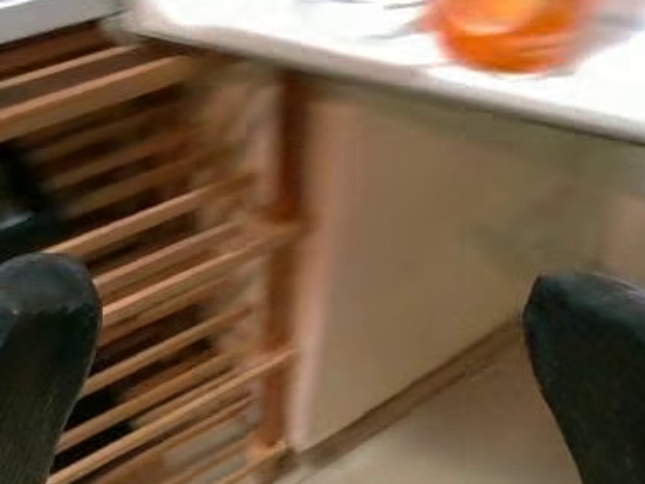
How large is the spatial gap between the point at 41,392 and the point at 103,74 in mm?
384

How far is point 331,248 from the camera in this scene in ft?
2.151

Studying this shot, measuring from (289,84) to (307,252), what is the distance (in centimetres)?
21.2

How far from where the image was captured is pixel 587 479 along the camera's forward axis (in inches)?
3.51

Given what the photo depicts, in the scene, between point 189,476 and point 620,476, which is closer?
point 620,476

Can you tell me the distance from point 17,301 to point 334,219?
1.770 feet

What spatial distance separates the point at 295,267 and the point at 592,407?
59.2cm

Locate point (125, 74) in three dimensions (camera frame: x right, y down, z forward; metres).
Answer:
(-0.126, -0.108, 0.429)

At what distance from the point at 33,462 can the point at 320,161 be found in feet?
1.598

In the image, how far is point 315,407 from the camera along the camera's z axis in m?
0.830

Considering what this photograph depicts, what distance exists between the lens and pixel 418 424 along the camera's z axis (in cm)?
99.7

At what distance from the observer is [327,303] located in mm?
696

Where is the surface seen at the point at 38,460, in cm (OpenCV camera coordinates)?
(-3.4, 2.6, 8.0)

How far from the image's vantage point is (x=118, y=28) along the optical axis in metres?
0.420

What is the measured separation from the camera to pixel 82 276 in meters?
0.093

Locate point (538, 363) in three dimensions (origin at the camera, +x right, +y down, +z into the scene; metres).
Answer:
(0.030, 0.017, 0.100)

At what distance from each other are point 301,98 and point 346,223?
15.8 cm

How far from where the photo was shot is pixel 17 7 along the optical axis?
37.6 cm

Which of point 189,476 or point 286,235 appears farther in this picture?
point 189,476

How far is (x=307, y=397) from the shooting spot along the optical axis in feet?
2.664

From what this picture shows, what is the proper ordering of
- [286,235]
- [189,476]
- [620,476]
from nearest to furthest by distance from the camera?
[620,476]
[286,235]
[189,476]

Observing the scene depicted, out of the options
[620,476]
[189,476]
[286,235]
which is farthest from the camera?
[189,476]

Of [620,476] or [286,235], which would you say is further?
[286,235]
